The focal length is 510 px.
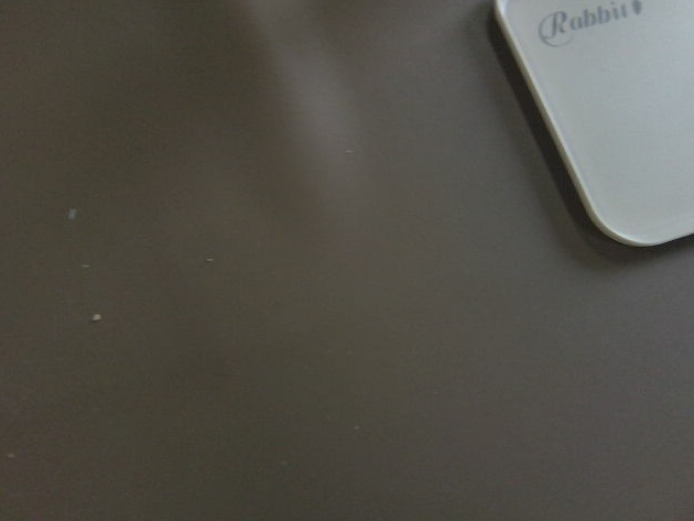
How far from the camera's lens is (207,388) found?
0.313m

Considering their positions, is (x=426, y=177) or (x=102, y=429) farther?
(x=426, y=177)

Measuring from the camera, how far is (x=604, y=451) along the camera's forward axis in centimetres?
31.0

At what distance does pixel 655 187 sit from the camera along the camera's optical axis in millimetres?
349

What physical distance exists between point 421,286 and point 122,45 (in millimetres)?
273

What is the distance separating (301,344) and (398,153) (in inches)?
5.70

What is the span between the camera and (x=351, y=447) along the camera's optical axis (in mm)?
306

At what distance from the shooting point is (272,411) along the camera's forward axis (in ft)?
1.018

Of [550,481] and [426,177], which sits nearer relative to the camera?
[550,481]

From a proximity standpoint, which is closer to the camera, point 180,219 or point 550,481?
point 550,481

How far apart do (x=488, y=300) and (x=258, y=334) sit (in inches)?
5.84

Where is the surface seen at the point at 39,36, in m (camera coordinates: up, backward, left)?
(0.162, -0.368, 0.222)

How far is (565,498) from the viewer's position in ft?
0.997

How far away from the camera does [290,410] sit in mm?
311

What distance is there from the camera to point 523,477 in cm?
30.6

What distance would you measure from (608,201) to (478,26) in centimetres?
15.7

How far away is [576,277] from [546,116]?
0.113 m

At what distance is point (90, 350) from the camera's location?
318 mm

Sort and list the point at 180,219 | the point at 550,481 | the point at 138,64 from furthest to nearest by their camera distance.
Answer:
the point at 138,64 → the point at 180,219 → the point at 550,481

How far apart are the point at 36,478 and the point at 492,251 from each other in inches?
12.29

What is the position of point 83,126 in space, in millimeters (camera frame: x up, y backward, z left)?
(93, -353, 182)

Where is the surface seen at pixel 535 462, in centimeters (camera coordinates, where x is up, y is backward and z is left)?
(-12.2, -30.8, -11.4)

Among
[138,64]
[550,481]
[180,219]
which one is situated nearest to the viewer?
[550,481]
